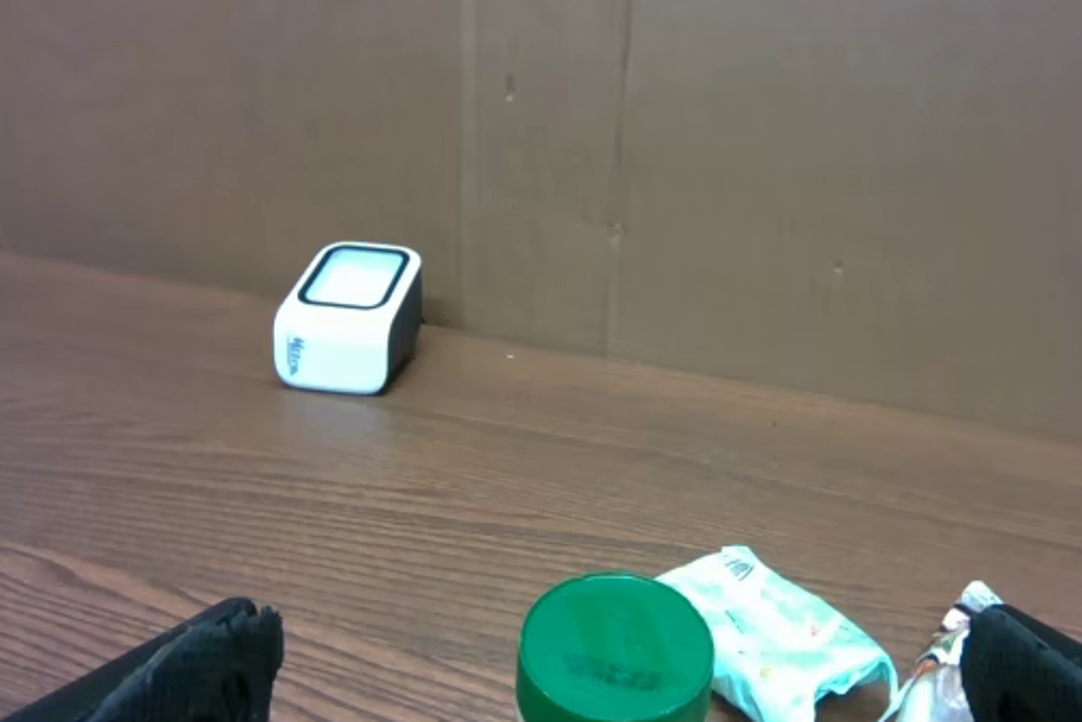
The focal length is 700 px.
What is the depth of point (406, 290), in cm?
55.9
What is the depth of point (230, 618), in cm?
8.5
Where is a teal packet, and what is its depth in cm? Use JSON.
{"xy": [795, 654], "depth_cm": 30.2}
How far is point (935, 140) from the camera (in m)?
0.520
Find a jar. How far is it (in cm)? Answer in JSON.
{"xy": [613, 652], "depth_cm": 22.4}
